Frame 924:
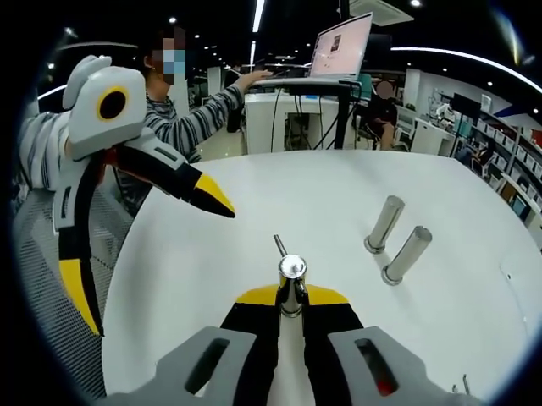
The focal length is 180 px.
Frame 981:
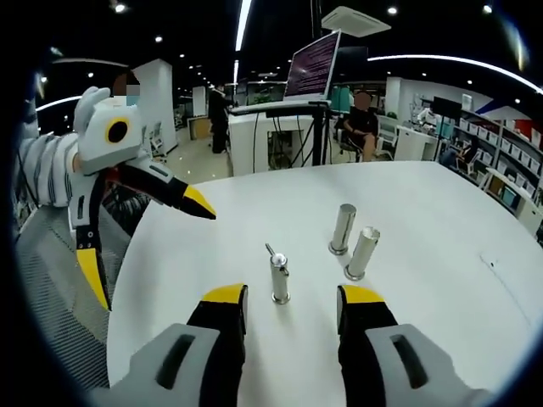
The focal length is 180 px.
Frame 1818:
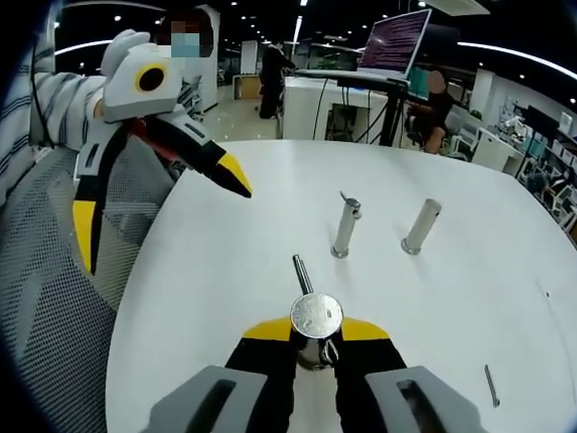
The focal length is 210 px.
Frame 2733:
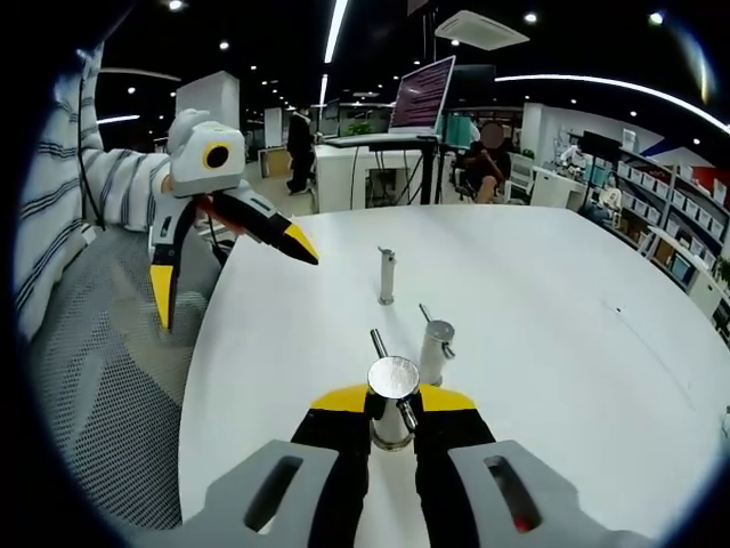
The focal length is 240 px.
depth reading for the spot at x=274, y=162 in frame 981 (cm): 246.4
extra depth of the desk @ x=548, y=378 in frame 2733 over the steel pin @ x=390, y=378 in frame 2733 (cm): 9.5
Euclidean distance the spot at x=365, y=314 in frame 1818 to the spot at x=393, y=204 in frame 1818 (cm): 18.3
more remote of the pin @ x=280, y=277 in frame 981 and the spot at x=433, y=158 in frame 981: spot at x=433, y=158 in frame 981
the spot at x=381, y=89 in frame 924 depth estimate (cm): 149.1
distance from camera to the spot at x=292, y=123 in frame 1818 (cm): 190.7
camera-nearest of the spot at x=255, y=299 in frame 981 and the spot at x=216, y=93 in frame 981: spot at x=255, y=299 in frame 981
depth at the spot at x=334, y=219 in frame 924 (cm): 22.2
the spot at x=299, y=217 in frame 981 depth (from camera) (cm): 28.9
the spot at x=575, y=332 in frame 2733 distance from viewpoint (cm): 22.7
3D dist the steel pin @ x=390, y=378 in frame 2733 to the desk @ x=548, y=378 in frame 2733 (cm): 19.6
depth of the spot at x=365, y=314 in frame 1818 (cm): 16.1
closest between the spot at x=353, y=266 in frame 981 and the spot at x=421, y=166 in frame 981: spot at x=353, y=266 in frame 981
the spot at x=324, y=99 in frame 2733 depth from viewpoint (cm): 422.3
